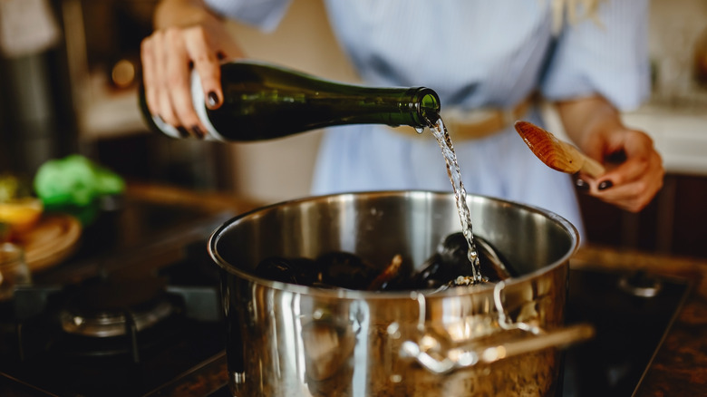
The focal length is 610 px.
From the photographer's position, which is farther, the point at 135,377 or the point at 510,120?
the point at 510,120

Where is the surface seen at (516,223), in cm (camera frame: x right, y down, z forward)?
(15, 2, 57)

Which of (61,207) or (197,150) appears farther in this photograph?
(197,150)

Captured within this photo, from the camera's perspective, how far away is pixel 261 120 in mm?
744

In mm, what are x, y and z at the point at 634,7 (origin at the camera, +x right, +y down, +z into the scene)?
(422, -286, 910)

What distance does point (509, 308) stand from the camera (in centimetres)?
38

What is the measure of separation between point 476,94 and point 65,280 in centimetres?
67

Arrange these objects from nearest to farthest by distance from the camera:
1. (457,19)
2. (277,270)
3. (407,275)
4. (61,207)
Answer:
(277,270)
(407,275)
(457,19)
(61,207)

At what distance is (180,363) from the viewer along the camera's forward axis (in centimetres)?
58

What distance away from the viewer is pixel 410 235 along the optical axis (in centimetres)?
64

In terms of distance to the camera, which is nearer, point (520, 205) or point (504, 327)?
point (504, 327)

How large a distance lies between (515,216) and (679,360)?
0.68 feet

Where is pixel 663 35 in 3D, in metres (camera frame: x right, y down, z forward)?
(1.23, -0.64, 2.40)

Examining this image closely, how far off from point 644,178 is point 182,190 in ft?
3.06

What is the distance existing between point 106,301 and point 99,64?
1.98m

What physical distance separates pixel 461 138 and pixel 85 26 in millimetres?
1795

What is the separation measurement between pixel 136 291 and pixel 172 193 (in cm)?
65

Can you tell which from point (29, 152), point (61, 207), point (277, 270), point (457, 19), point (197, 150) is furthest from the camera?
point (197, 150)

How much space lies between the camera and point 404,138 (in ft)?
3.50

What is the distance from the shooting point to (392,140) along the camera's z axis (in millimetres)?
1080

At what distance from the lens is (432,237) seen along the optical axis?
2.06 feet

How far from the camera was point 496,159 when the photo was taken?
107cm

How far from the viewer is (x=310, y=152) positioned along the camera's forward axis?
3361mm
